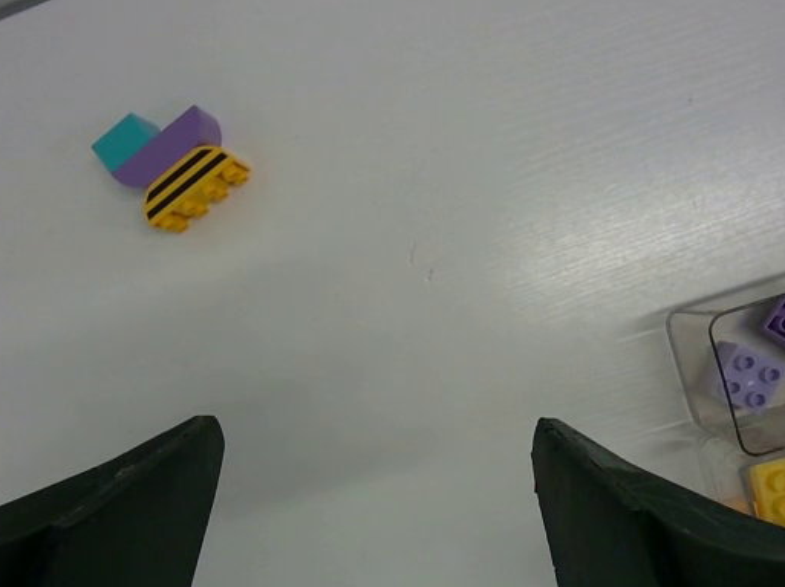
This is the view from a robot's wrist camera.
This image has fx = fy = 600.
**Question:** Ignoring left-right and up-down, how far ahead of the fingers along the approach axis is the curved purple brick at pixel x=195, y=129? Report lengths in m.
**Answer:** 0.228 m

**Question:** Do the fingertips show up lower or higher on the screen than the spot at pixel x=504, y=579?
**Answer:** Higher

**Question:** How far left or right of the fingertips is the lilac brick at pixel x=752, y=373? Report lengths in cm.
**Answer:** Right by 20.6 cm

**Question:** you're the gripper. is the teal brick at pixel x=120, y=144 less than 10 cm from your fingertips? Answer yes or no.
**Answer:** No

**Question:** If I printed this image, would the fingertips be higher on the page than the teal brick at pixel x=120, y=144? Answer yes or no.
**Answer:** No

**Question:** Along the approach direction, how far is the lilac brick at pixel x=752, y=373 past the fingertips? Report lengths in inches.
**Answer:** 4.9 in

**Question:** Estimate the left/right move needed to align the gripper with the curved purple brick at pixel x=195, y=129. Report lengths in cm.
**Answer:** Left by 10.6 cm

